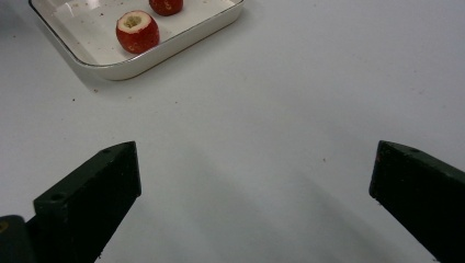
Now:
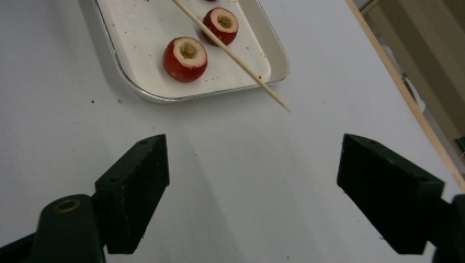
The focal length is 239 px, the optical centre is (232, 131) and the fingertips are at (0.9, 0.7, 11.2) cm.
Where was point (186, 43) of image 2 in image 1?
[129, 18]
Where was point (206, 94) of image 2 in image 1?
[165, 42]
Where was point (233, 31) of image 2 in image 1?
out of view
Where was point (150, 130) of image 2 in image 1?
[131, 110]
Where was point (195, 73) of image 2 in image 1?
[148, 36]
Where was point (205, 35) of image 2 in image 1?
[154, 9]
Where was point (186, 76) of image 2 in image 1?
[140, 41]
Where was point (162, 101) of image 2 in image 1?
[122, 68]
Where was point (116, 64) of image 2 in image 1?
[70, 54]
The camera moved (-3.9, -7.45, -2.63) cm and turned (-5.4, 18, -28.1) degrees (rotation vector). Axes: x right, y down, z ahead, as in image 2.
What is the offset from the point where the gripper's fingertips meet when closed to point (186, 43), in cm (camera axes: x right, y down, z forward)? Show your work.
Match in image 1: (129, 18)
Lens distortion: small
Without the rotation = (129, 18) rotated by (5.4, -18, 28.1) degrees = (111, -99)
Parallax in y = -99 - 43 = -142 px
Pixels from centre = -99 - 131 = -230 px
Depth = (focal length · move down - pixels from centre · move ahead) / parallax = (239 · (-7.45) - (-230) · (-2.63)) / (-142) = (-1780.55 - 604.9) / (-142) = -2385.45 / (-142) = 16.8 cm
Right of the camera = (x - centre x) · depth / focal length = (186 - 232) · 16.8 / 239 = -3.2 cm
Down from the camera = (y - centre y) · depth / focal length = (43 - 131) · 16.8 / 239 = -6.2 cm
Offset = (right, down, depth) - fingertips = (-3.2, -6.2, 16.8) - (0.9, 0.7, 11.2) = (-4.1, -6.9, 5.6) cm
Between the fingers? no
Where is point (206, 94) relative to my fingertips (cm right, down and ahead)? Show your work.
Match in image 1: (165, 42)
Lens distortion: small
Without the rotation = (165, 42) rotated by (5.4, -18, 28.1) degrees = (139, -42)
Parallax in y = -42 - 94 = -136 px
Pixels from centre = -42 - 131 = -173 px
Depth = (focal length · move down - pixels from centre · move ahead) / parallax = (239 · (-7.45) - (-173) · (-2.63)) / (-136) = (-1780.55 - 454.99) / (-136) = -2235.54 / (-136) = 16.4 cm
Right of the camera = (x - centre x) · depth / focal length = (206 - 232) · 16.4 / 239 = -1.8 cm
Down from the camera = (y - centre y) · depth / focal length = (94 - 131) · 16.4 / 239 = -2.5 cm
Offset = (right, down, depth) - fingertips = (-1.8, -2.5, 16.4) - (0.9, 0.7, 11.2) = (-2.7, -3.2, 5.2) cm
Between the fingers? no
